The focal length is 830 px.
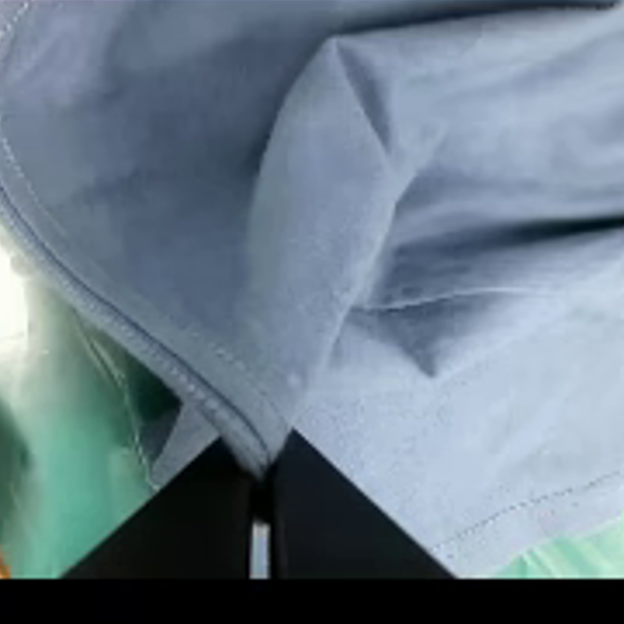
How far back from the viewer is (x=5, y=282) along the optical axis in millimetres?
212

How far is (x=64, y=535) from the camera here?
24.9cm

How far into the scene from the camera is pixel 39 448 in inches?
9.23

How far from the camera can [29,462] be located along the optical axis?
235 millimetres

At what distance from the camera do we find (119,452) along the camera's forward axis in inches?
9.51

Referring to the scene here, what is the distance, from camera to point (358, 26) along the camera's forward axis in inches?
7.95

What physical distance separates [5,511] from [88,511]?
0.024 meters

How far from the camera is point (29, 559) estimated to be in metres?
0.249

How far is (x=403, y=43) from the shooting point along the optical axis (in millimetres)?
203

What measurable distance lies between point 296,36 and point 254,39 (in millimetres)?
10

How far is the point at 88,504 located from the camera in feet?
0.808

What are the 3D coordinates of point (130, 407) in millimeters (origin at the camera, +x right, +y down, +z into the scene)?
(-52, 27, 236)

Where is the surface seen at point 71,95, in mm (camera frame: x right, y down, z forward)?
(-56, -50, 190)

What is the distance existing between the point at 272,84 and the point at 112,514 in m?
0.136

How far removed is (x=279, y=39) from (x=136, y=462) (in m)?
0.127

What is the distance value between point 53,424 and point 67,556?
1.85 inches

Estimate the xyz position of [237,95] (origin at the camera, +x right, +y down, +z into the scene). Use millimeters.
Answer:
(-18, -53, 202)
